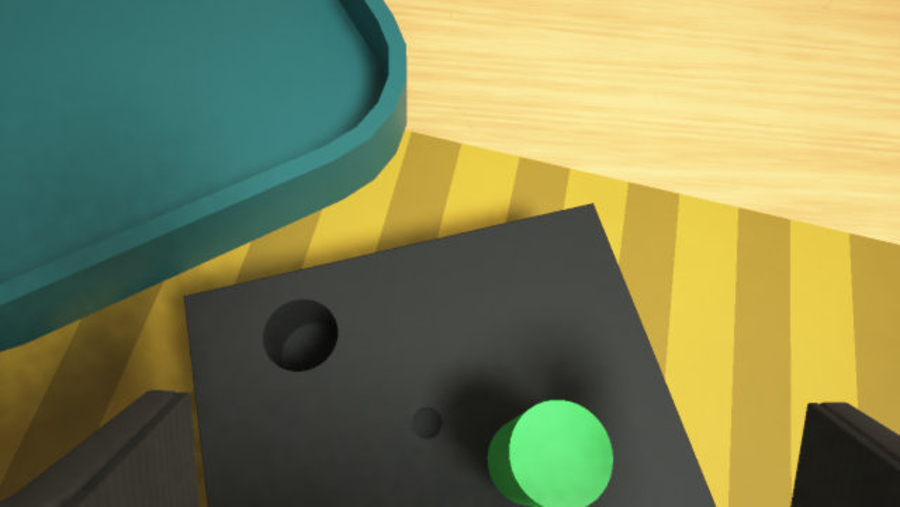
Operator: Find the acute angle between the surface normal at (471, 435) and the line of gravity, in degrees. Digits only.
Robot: 0
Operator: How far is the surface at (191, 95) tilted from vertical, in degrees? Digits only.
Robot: 90
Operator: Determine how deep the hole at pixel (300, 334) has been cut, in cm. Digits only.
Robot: 2.6
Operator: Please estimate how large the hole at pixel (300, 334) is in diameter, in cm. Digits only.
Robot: 2.1
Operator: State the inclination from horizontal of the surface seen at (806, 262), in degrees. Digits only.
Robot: 0
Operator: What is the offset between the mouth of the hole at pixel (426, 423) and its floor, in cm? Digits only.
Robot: 0.3
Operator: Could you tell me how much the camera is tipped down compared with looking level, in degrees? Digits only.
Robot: 68
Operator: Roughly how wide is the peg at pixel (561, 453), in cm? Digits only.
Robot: 2.2
